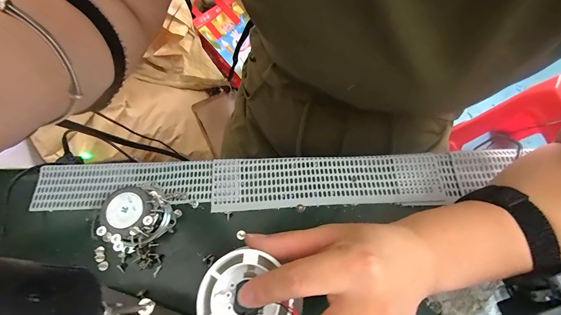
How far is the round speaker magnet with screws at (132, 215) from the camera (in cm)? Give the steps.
Opposite edges: (98, 216), (176, 216)
Actual size: about 7.2 cm
Size in the image = 176 - 98 = 78 px
Focal length: about 260 px
Distance from the camera = focal length * actual size / size in the image = 260 * 7.2 / 78 = 24.0 cm
